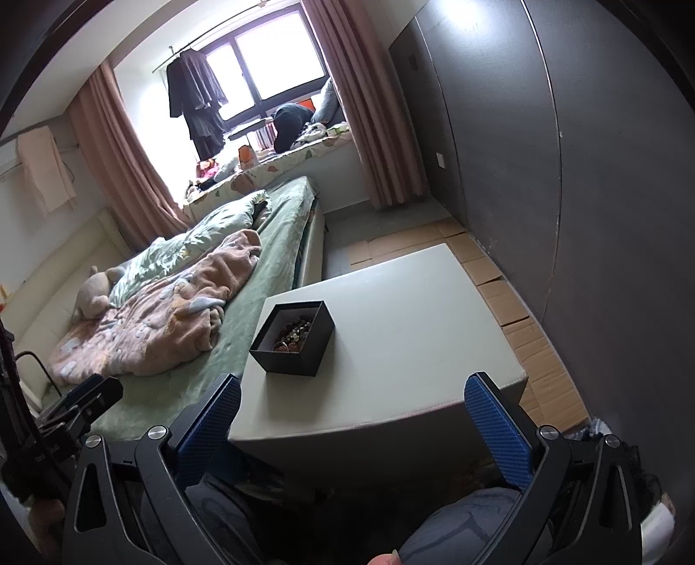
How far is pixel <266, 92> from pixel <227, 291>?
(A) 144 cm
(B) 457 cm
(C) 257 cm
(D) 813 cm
C
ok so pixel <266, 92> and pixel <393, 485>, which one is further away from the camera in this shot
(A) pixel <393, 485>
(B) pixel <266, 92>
B
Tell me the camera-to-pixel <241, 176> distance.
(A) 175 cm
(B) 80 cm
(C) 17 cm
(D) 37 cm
A
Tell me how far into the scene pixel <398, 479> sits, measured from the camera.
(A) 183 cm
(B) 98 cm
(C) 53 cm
C
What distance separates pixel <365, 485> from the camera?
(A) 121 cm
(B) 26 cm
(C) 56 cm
C
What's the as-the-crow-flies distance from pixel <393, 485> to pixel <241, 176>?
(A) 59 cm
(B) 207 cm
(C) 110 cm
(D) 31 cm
B
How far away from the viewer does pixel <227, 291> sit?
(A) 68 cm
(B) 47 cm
A
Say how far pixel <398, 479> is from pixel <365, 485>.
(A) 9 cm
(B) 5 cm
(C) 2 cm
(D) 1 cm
A
